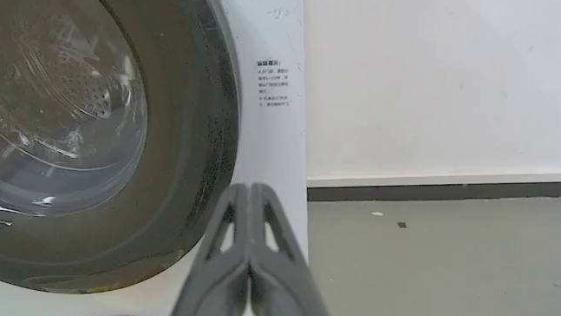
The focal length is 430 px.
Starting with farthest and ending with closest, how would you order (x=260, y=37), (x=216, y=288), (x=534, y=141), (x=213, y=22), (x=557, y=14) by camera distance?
(x=534, y=141) → (x=557, y=14) → (x=260, y=37) → (x=213, y=22) → (x=216, y=288)

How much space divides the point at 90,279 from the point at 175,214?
15.1 centimetres

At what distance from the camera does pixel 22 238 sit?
48.4 centimetres

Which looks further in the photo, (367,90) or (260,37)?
(367,90)

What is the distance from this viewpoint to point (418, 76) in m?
0.93

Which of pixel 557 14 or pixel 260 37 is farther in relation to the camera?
pixel 557 14

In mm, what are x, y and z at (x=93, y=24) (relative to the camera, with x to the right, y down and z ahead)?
(-193, -138, 428)

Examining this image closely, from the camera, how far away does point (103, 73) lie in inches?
18.18

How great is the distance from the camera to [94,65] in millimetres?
458

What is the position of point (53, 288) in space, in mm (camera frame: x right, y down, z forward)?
(-284, 163, 503)

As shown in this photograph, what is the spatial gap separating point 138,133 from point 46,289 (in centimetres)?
23.6

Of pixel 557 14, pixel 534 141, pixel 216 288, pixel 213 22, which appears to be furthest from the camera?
pixel 534 141

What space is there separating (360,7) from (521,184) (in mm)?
566

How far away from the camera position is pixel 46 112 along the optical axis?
1.611 feet

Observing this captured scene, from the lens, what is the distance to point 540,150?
100.3 centimetres

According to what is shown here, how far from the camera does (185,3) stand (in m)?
0.34

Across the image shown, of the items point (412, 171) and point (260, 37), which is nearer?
point (260, 37)

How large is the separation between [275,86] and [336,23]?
52.5 cm

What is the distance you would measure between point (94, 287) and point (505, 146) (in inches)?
35.63

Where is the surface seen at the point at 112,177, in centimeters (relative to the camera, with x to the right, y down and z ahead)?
(-20.5, 2.4, 50.2)

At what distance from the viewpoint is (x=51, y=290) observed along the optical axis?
1.660ft

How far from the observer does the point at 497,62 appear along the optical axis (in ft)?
3.00

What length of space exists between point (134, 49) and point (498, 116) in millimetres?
840
